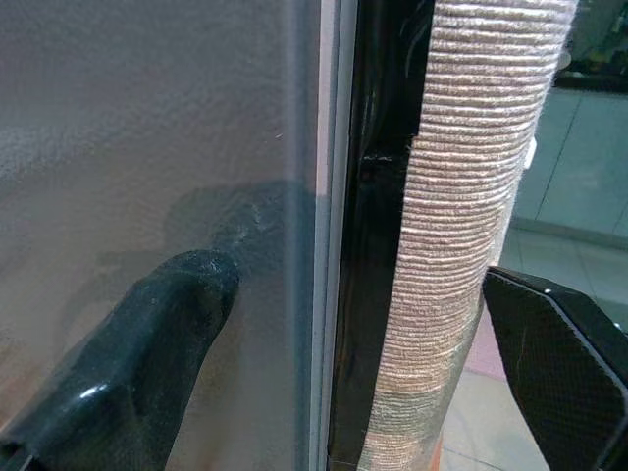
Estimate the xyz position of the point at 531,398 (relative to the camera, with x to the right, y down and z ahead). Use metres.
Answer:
(0.043, 0.033, 0.079)

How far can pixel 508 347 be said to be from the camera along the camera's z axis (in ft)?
0.29

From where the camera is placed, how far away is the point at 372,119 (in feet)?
0.24

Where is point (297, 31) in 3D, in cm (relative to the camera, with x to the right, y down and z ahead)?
(-0.3, -3.6, 6.9)

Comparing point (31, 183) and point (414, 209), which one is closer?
point (414, 209)

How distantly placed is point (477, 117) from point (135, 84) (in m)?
0.07

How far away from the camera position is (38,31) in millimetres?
85

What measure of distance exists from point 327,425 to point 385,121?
0.338 ft

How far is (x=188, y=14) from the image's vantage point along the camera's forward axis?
7.3 centimetres

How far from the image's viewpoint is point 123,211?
10.5cm

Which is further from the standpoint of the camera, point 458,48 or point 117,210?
point 117,210

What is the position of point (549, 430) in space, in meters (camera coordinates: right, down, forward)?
(0.044, 0.036, 0.074)

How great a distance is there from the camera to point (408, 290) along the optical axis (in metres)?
0.10

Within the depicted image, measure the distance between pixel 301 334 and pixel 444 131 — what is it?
0.06 m

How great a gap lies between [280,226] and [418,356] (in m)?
0.05

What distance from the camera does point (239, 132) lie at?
82 mm

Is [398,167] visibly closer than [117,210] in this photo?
Yes

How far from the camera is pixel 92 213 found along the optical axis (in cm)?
10.9

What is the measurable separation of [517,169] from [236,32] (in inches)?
2.47

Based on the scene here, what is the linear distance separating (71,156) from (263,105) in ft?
0.18

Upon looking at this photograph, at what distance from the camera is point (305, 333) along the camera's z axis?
108 mm
